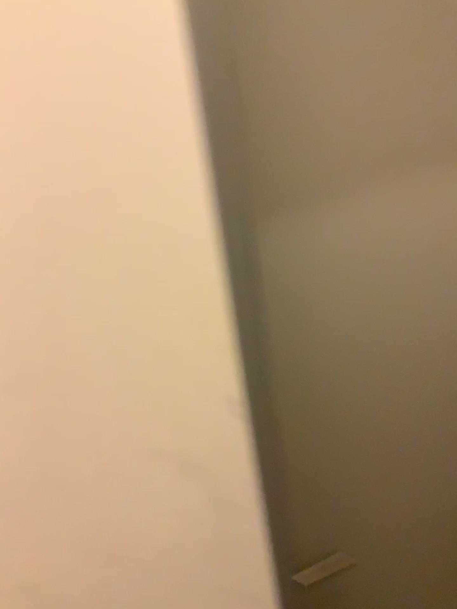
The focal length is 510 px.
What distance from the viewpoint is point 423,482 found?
3.14ft

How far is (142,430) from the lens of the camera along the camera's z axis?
0.54m

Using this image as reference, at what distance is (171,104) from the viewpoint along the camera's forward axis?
0.43 meters

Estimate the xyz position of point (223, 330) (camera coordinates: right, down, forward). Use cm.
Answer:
(0, 3, 53)

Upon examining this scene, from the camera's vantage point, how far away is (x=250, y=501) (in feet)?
1.94

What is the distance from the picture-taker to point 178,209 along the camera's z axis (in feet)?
1.53

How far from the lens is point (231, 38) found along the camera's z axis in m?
0.63

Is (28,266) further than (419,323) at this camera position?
No

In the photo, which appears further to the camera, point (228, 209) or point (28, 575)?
point (228, 209)

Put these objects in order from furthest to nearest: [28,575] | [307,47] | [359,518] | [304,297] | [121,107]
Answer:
1. [359,518]
2. [304,297]
3. [307,47]
4. [28,575]
5. [121,107]

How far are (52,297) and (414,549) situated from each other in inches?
35.3

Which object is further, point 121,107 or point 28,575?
point 28,575

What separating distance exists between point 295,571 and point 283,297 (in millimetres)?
483

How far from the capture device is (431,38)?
2.29 ft

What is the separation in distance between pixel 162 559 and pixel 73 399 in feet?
0.75

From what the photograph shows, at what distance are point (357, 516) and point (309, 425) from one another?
21 cm

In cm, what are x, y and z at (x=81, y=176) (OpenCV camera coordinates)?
(-12, -10, 43)

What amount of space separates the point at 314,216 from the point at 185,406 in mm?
338

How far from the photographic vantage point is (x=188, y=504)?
581 millimetres

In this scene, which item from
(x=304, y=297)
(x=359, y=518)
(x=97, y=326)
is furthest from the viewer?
(x=359, y=518)

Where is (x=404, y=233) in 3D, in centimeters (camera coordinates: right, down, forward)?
(27, -10, 79)

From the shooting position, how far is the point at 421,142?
0.74 metres

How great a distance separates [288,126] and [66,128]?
1.13 ft
